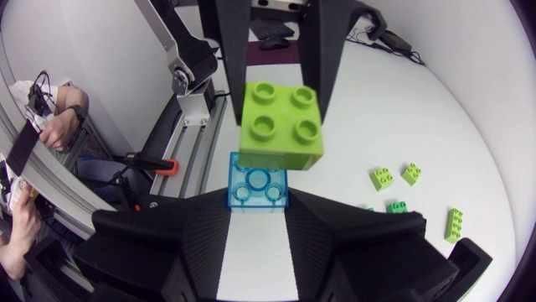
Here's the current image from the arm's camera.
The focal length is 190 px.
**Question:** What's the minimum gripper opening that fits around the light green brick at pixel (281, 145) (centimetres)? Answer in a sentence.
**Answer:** The real-world width of the light green brick at pixel (281, 145) is close to 3.0 centimetres.

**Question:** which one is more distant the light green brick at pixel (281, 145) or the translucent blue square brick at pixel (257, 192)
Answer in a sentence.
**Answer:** Of the light green brick at pixel (281, 145) and the translucent blue square brick at pixel (257, 192), the more distant from the viewpoint is the translucent blue square brick.

